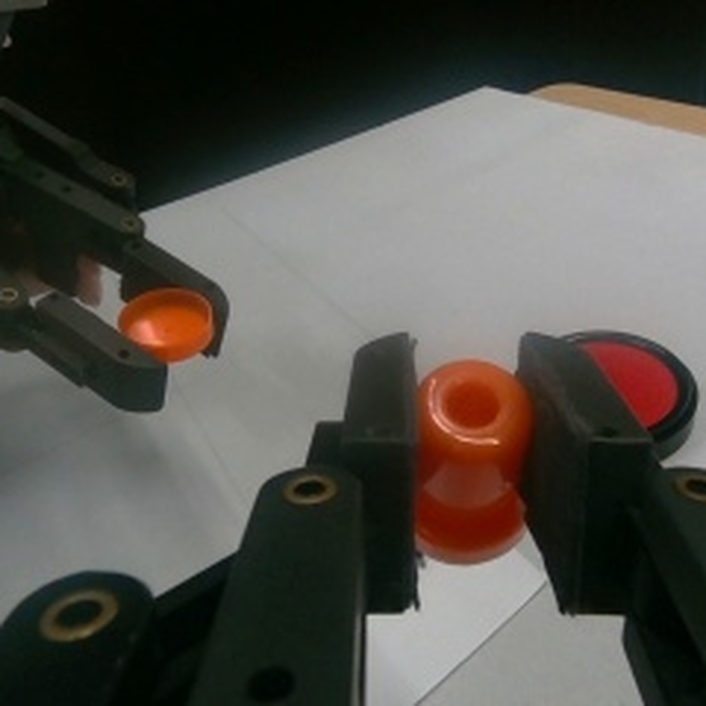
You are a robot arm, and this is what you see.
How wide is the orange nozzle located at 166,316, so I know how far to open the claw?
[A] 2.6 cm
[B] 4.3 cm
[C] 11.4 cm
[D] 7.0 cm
A

